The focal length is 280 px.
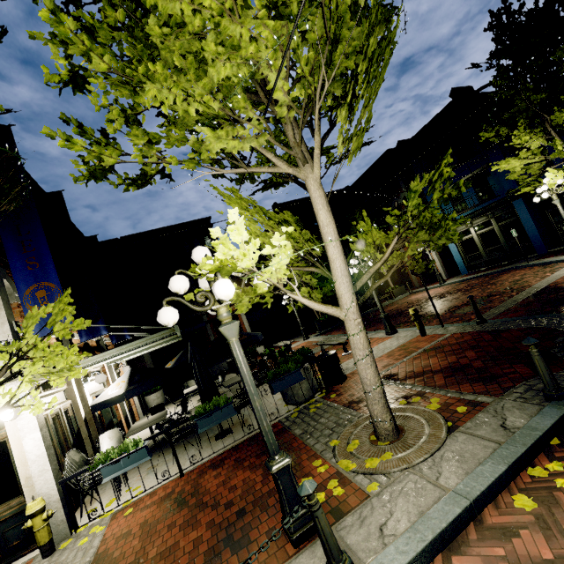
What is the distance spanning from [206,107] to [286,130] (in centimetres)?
130

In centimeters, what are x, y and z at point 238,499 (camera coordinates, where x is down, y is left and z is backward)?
(348, 70, -452)

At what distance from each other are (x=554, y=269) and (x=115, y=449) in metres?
17.0

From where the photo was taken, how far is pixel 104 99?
322 cm

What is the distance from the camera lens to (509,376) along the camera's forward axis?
496 centimetres

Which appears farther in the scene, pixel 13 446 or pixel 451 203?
pixel 451 203

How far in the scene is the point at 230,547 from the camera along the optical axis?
11.8ft

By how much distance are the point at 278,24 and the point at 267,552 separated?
19.4 ft

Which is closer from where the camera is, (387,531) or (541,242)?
(387,531)

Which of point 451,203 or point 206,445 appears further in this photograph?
point 451,203

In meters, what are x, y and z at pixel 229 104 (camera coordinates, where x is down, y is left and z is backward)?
(-2.16, 0.64, -3.43)

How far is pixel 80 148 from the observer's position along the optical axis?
341 cm

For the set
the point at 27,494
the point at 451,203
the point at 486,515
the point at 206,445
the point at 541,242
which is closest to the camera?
the point at 486,515

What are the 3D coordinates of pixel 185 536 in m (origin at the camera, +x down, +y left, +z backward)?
(3.73, 1.42, -4.14)

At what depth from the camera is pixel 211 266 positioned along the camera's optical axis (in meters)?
3.17

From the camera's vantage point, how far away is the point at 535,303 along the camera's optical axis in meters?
8.67

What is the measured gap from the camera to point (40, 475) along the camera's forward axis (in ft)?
17.8

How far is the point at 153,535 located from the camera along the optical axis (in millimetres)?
4461

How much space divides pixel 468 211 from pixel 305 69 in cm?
2128

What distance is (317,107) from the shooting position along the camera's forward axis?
348 cm

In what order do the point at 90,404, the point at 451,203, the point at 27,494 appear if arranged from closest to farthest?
the point at 27,494, the point at 90,404, the point at 451,203

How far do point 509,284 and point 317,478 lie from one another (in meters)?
13.2

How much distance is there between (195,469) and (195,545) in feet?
8.31
